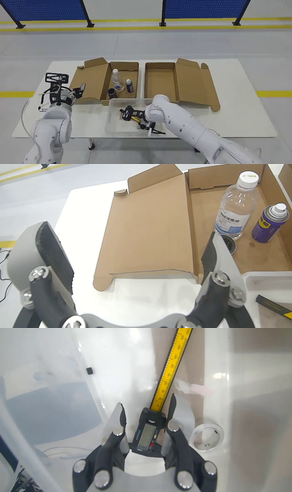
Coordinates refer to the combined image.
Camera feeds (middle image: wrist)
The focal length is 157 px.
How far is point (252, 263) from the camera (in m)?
0.35
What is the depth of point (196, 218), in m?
0.45
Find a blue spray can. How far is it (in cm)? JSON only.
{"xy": [269, 223], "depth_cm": 30.3}
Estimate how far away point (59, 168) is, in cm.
264.4
